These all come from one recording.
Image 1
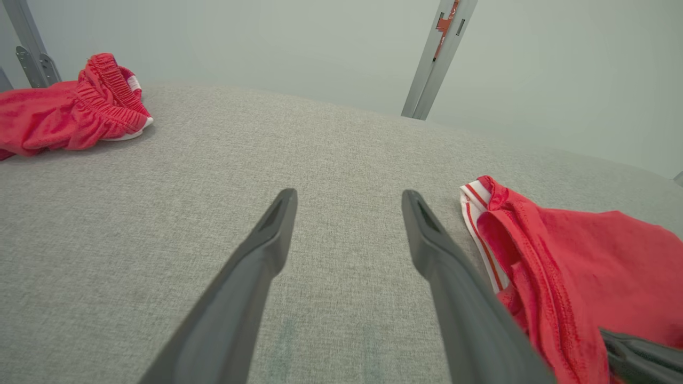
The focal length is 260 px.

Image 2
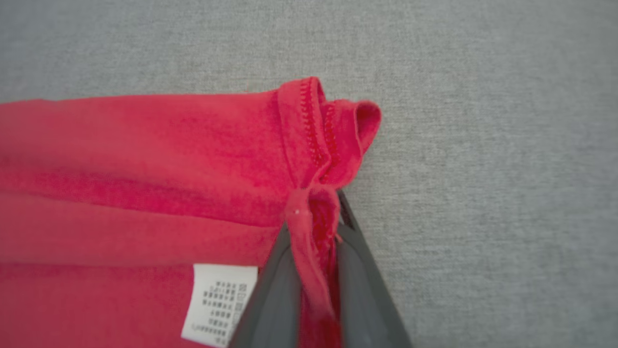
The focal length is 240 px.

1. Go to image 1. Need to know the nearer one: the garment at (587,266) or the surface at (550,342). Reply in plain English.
Comparing the garment at (587,266) and the surface at (550,342), the smaller distance from the camera belongs to the surface at (550,342).
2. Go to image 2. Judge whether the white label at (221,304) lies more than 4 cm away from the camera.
yes
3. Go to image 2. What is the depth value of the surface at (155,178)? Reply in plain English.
The camera depth at the surface at (155,178) is 10 cm.
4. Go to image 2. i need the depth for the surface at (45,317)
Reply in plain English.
Seen from the camera, the surface at (45,317) lies at a depth of 10 cm.
